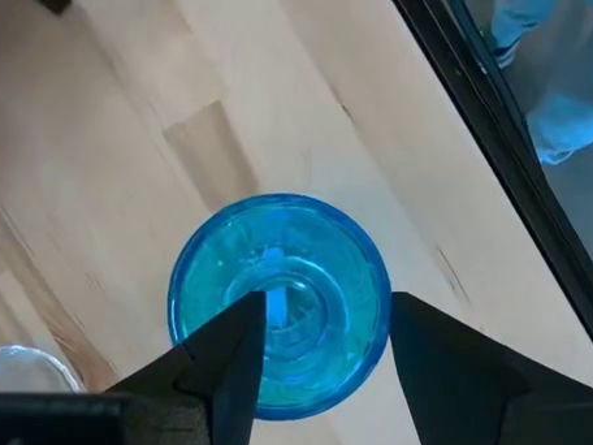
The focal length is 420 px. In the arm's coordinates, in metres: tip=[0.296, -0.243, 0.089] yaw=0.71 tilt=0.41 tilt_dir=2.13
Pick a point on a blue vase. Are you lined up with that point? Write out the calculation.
Blue vase: pixel (307, 341)
Where the gripper would land: (324, 303)
Error right in the image ≈ -0.006 m
Error up in the image ≈ -0.011 m
Image right, in the arm's axes = (cos(yaw), sin(yaw)) = (cos(0.71), sin(0.71)) = (0.758, 0.652)
Image up, in the arm's axes = (-sin(yaw), cos(yaw)) = (-0.652, 0.758)
Move = error right × image right + error up × image up = -0.006 × (0.758, 0.652) + (-0.011) × (-0.652, 0.758) = (0.003, -0.012) m
Goal = tip + move = (0.296, -0.243) + (0.003, -0.012) = (0.299, -0.255) m
Distance to move = √(0.003² + (-0.012)²) = 0.012 m
Lined up (within 0.02 m)? 0.012 < 0.02, so yes
